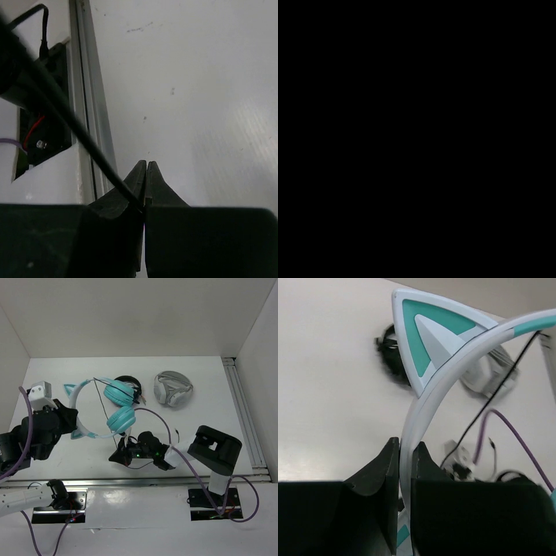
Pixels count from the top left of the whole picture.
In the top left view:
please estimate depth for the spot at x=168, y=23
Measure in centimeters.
That's 27.5 cm.
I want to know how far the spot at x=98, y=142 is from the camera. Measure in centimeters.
The depth is 26.8 cm.
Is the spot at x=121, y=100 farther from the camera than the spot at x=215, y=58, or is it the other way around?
The spot at x=121, y=100, I'd say.
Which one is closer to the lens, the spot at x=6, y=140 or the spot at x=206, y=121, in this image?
The spot at x=206, y=121, by the look of it.
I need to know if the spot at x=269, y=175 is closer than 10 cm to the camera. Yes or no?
No.
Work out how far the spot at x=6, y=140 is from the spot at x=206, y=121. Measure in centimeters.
The distance is about 31.3 cm.
